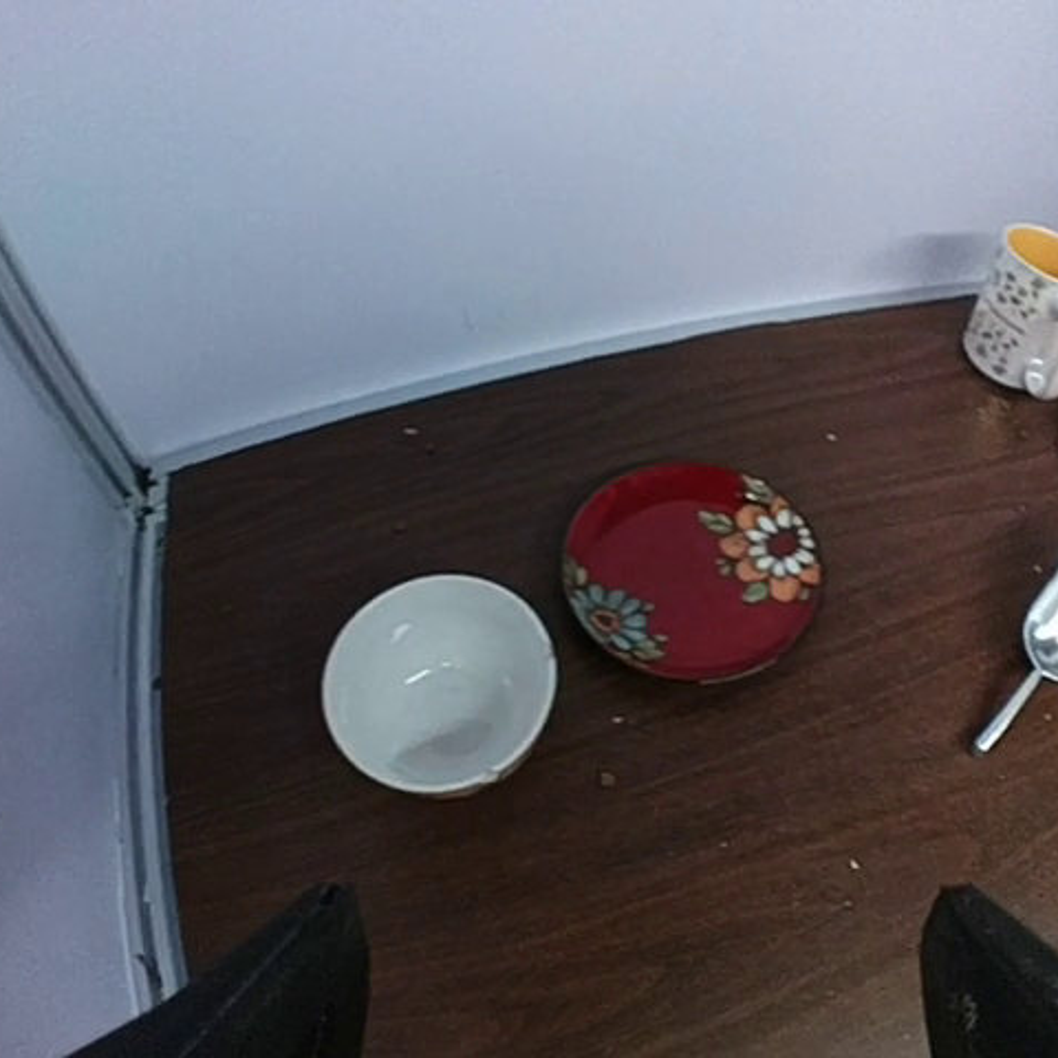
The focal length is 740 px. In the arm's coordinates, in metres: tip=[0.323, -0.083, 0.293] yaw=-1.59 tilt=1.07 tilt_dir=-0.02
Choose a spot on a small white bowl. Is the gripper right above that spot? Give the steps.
Small white bowl: pixel (439, 673)
Where the gripper would land: (637, 1002)
Offset right in the image ≈ -0.111 m
Offset up in the image ≈ 0.167 m
Image right, in the arm's axes = (cos(yaw), sin(yaw)) = (cos(-1.59), sin(-1.59)) = (-0.019, -1.000)
Image up, in the arm's axes = (-sin(yaw), cos(yaw)) = (1.000, -0.019)
Move = offset right × image right + offset up × image up = -0.111 × (-0.019, -1.000) + 0.167 × (1.000, -0.019) = (0.169, 0.108) m
Target = tip + move = (0.323, -0.083) + (0.169, 0.108) = (0.492, 0.025) m
Distance to move = √(0.169² + 0.108²) = 0.201 m
Lined up (within 0.02 m)? 0.201 ≥ 0.02, so no
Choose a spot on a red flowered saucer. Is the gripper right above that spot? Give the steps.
Red flowered saucer: pixel (691, 571)
Where the gripper would land: (637, 1002)
Offset right in the image ≈ 0.029 m
Offset up in the image ≈ 0.250 m
Image right, in the arm's axes = (cos(yaw), sin(yaw)) = (cos(-1.59), sin(-1.59)) = (-0.019, -1.000)
Image up, in the arm's axes = (-sin(yaw), cos(yaw)) = (1.000, -0.019)
Move = offset right × image right + offset up × image up = 0.029 × (-0.019, -1.000) + 0.250 × (1.000, -0.019) = (0.249, -0.034) m
Target = tip + move = (0.323, -0.083) + (0.249, -0.034) = (0.572, -0.117) m
Distance to move = √(0.249² + (-0.034)²) = 0.251 m
Lined up (within 0.02 m)? 0.251 ≥ 0.02, so no
